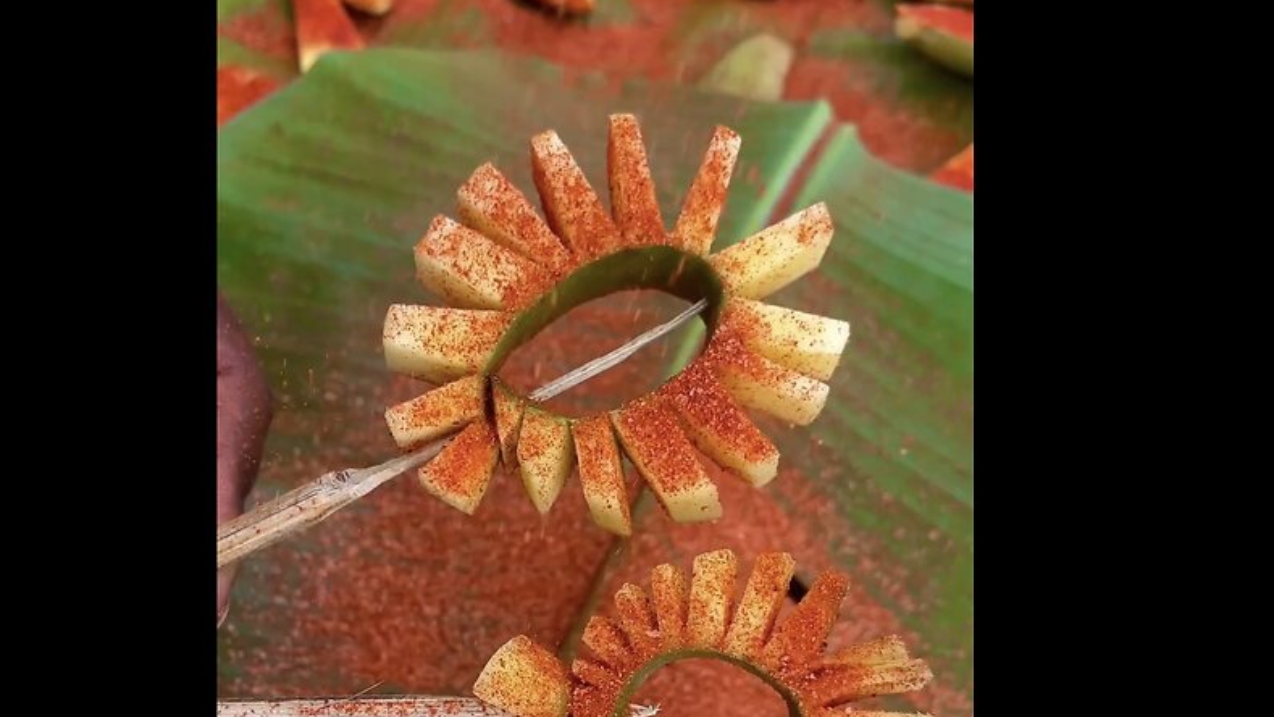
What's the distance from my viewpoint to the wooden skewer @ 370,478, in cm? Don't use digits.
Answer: Sixty-seven centimetres.
